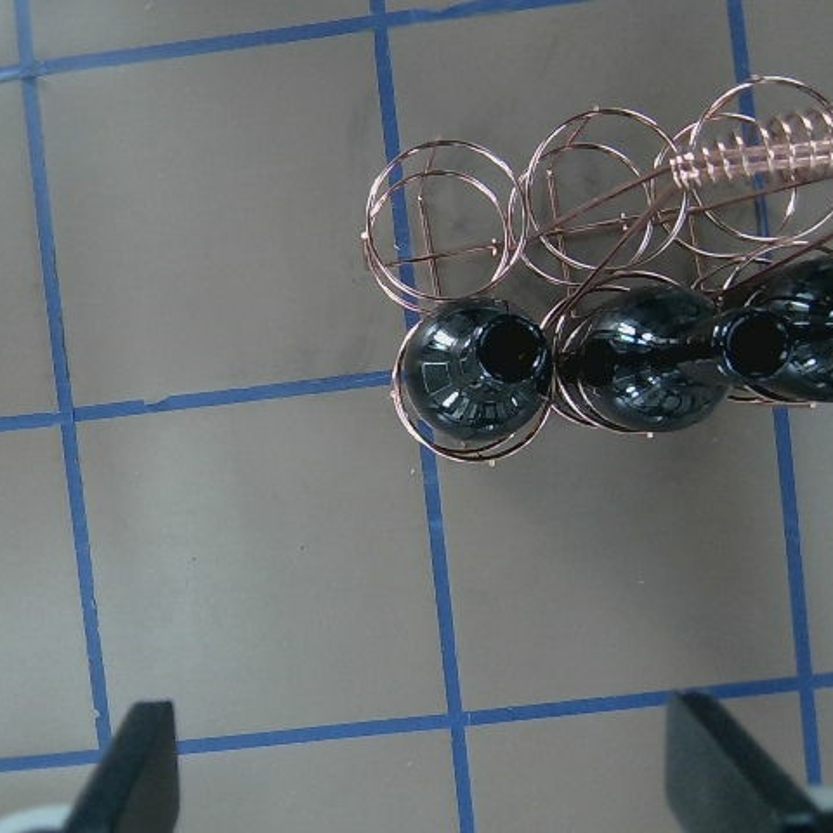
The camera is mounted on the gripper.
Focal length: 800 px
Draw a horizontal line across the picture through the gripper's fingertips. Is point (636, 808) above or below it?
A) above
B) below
B
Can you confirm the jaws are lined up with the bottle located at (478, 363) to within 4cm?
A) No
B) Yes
A
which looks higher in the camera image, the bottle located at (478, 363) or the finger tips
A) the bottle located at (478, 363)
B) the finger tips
A
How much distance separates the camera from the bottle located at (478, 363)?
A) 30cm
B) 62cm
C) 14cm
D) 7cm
A
